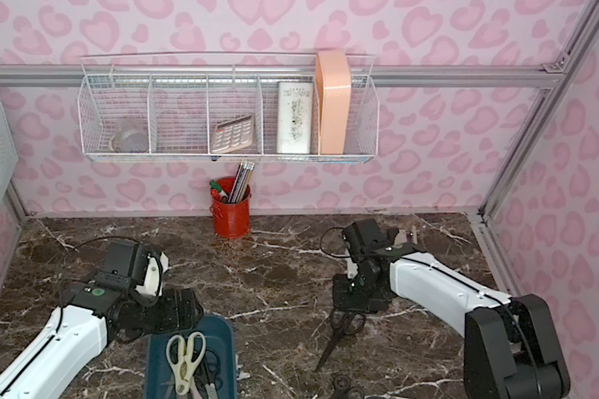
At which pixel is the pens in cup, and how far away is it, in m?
(243, 179), 1.139 m
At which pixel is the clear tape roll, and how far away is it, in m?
(127, 141), 0.945 m
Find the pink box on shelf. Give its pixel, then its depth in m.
(334, 80), 0.826 m
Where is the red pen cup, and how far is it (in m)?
(229, 221), 1.174 m
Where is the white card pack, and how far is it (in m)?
(294, 100), 0.934 m
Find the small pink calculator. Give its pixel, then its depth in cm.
(232, 135), 96.1 cm
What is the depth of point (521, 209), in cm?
115.8
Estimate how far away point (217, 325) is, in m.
0.96
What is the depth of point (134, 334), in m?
0.79
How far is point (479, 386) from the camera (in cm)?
53.2
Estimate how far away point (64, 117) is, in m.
1.07
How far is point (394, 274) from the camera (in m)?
0.71
